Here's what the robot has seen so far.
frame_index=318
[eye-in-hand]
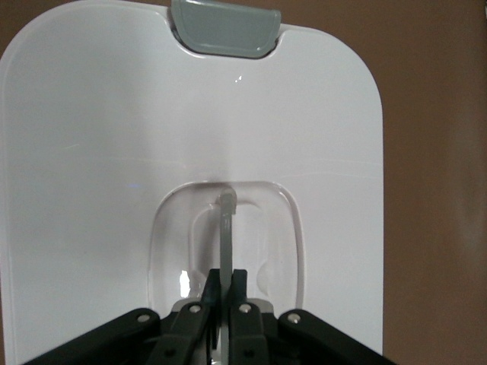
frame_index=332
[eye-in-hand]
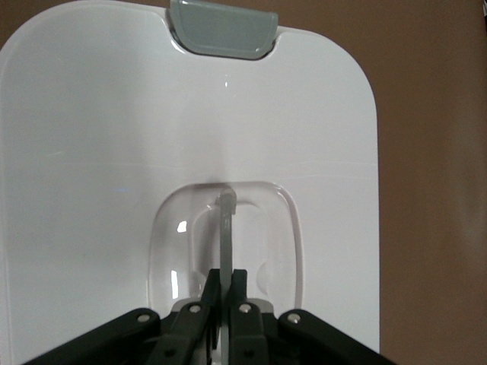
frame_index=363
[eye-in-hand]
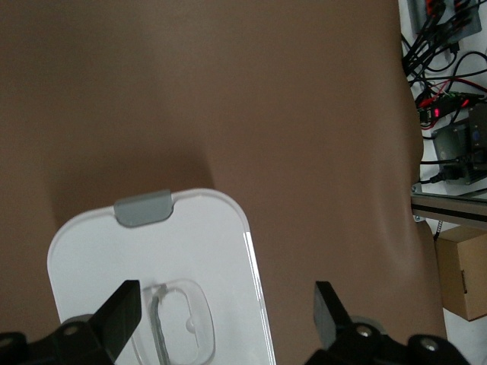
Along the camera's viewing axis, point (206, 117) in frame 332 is 178 mm out.
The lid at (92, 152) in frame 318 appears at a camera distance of 161 mm.
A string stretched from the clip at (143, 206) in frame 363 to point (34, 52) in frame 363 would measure 319 mm.
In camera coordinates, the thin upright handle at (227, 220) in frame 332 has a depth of 166 mm.
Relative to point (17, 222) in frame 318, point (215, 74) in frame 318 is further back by 29 mm.
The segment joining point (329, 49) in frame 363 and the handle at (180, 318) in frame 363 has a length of 512 mm.
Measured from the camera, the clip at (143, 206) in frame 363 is 335 mm away.
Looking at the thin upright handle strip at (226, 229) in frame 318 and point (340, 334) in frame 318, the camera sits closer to point (340, 334) in frame 318.
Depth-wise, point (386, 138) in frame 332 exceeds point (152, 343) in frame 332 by 313 mm.
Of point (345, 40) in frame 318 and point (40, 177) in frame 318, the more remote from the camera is point (345, 40) in frame 318.
